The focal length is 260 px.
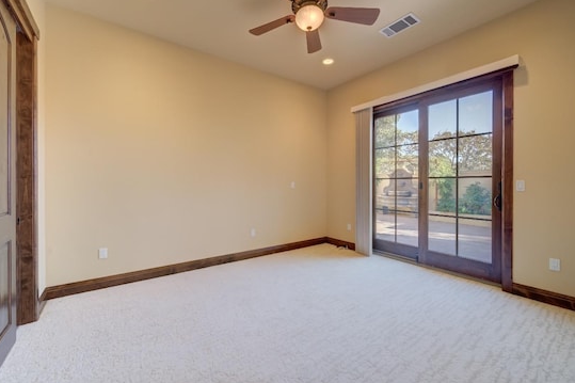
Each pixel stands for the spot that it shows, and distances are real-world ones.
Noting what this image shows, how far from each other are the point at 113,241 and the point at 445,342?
3418 mm

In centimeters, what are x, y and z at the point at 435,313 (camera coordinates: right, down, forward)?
(137, 113, 249)

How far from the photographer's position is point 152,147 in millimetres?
3240

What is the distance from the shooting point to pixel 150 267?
3247mm

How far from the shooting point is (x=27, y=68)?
7.05 ft

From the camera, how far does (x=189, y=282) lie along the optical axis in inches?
124

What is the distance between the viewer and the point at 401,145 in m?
4.15

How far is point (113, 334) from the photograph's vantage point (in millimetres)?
2042

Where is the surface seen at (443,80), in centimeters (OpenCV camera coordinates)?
(200, -144, 341)

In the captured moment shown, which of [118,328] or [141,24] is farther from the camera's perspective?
[141,24]

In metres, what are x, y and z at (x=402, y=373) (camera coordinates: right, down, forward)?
(0.72, 1.15, 1.70)

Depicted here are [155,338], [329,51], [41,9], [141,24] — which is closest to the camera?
[155,338]

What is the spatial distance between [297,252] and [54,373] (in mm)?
3373

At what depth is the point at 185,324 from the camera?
7.24 feet

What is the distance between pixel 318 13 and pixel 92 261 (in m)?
3.46

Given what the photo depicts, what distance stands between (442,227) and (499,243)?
65 cm

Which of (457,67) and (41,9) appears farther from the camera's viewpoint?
(457,67)

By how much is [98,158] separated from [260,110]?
2420 millimetres

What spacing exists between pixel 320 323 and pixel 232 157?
8.67ft

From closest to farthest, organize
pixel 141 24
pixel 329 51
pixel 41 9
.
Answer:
pixel 41 9
pixel 141 24
pixel 329 51

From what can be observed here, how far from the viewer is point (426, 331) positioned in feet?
7.19

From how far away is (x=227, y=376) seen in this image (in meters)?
1.64
